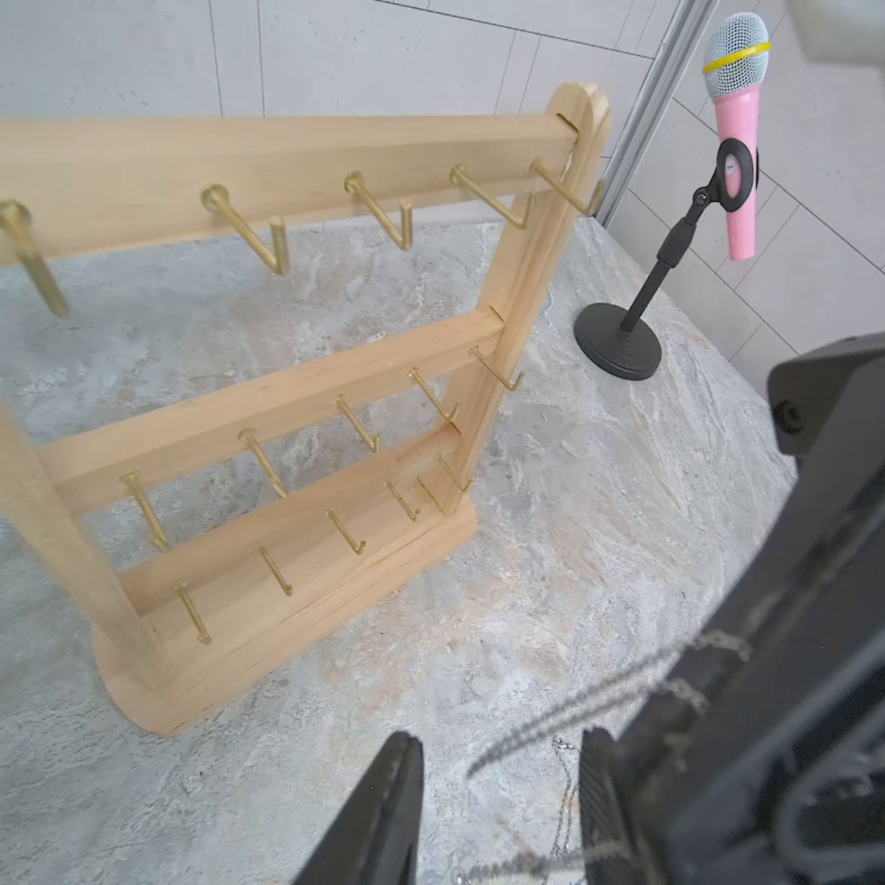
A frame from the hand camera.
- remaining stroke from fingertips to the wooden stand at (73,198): 6 cm
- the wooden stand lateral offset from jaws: 9 cm to the left
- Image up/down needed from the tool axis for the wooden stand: up
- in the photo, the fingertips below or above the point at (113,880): above
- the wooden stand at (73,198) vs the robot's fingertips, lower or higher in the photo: higher
